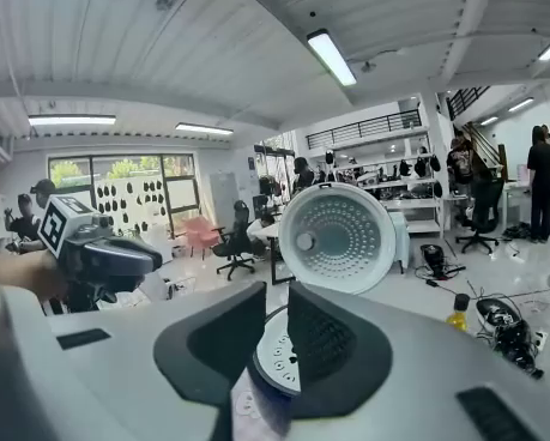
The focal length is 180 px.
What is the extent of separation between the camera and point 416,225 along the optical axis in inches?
110.90

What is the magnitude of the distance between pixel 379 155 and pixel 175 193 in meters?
4.78

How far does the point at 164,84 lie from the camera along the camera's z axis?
181.0cm

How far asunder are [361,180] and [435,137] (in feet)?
5.22

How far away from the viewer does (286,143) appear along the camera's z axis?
429.8 centimetres

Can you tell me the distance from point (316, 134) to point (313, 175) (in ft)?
7.59

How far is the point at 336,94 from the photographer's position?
270.3 cm

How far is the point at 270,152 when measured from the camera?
4444 millimetres

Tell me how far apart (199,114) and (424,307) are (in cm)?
392.6

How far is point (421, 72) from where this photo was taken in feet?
6.14

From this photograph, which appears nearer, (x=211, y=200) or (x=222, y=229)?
(x=222, y=229)

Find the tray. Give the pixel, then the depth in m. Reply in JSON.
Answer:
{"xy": [279, 356], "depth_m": 0.324}

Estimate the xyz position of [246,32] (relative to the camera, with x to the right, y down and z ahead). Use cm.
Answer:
(-31.2, -185.8, 123.2)

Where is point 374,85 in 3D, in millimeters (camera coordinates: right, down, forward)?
(1820, -2403, 2460)

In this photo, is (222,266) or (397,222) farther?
(222,266)

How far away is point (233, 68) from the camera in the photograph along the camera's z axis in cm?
180.7

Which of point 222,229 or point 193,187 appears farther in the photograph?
point 193,187

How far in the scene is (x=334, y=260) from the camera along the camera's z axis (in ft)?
1.36
